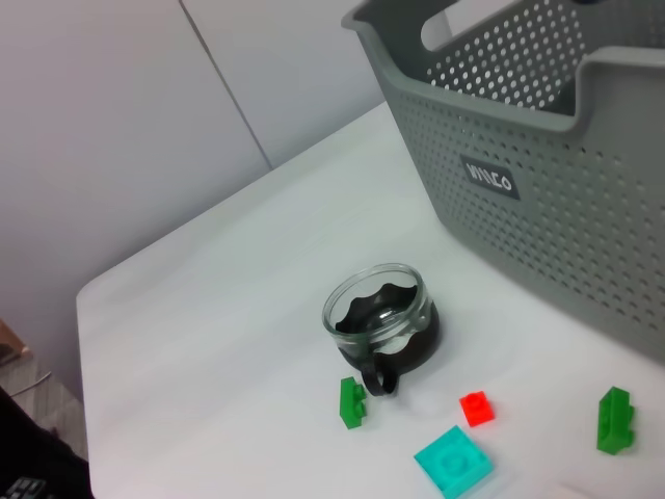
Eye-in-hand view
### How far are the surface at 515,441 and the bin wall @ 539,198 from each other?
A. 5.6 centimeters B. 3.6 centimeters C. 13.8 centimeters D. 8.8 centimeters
C. 13.8 centimeters

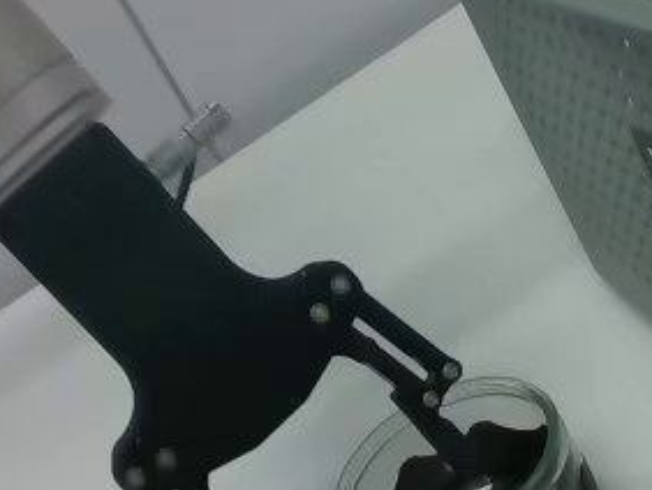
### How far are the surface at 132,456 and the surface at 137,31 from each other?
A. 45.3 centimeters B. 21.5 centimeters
A. 45.3 centimeters

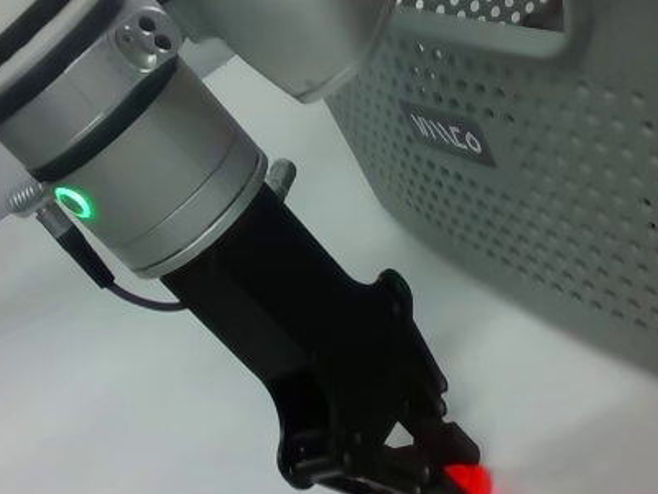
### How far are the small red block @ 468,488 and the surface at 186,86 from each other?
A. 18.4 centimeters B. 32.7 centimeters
A. 18.4 centimeters

